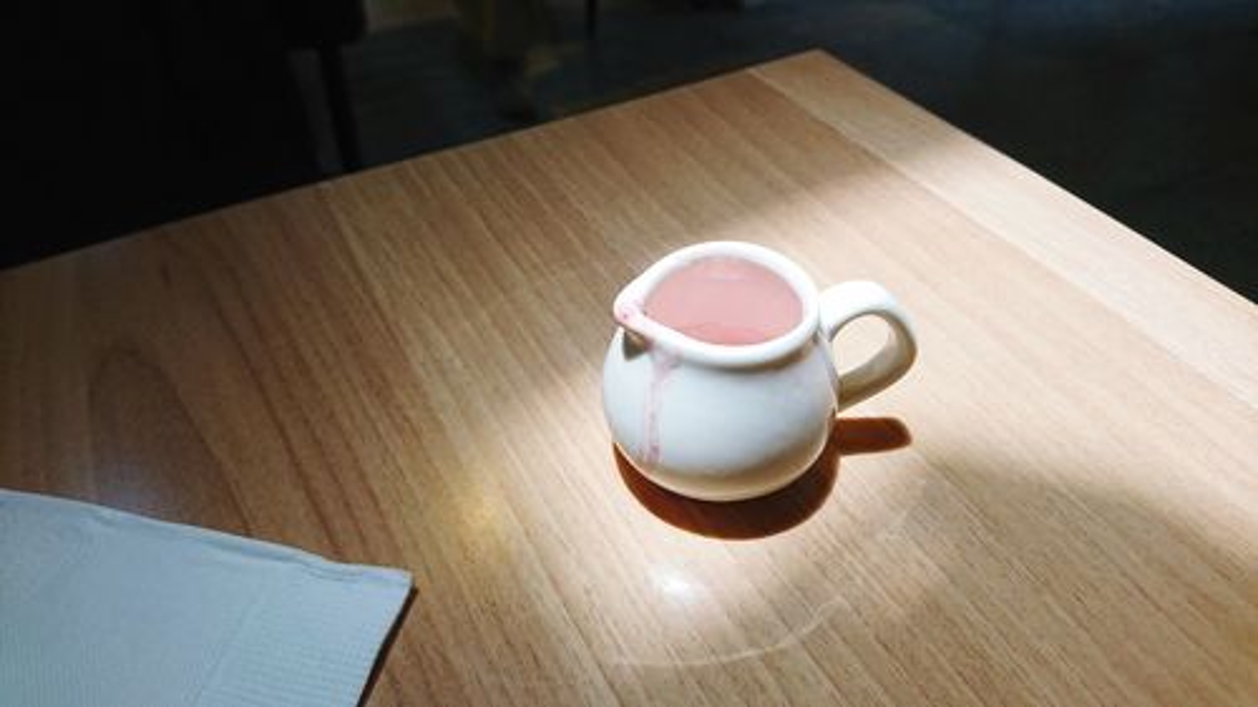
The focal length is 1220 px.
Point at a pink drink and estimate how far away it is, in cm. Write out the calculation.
Location: (725, 303)
Edges: (647, 298), (801, 308)
Size in the image = sqrt((801 - 647)**2 + (308 - 298)**2) = 154 px
True size ~ 5.6 cm
Depth = focal length * true size / size in the image = 1220 * 5.6 / 154 = 44.4 cm
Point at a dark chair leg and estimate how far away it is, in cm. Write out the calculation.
Location: (340, 106)
Edges: (328, 46), (353, 169)
Size in the image = sqrt((353 - 328)**2 + (169 - 46)**2) = 126 px
True size ~ 11.1 cm
Depth = focal length * true size / size in the image = 1220 * 11.1 / 126 = 107.5 cm
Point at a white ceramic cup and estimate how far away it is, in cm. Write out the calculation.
Location: (740, 383)
Edges: (610, 423), (912, 330)
Size in the image = sqrt((912 - 610)**2 + (423 - 330)**2) = 316 px
True size ~ 10.5 cm
Depth = focal length * true size / size in the image = 1220 * 10.5 / 316 = 40.5 cm
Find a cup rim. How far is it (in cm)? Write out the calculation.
Location: (710, 350)
Edges: (612, 305), (816, 308)
Size in the image = sqrt((816 - 612)**2 + (308 - 305)**2) = 204 px
True size ~ 6.7 cm
Depth = focal length * true size / size in the image = 1220 * 6.7 / 204 = 40.1 cm
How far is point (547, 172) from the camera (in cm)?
62.5
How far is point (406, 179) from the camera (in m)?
0.621
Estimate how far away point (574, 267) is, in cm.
55.8
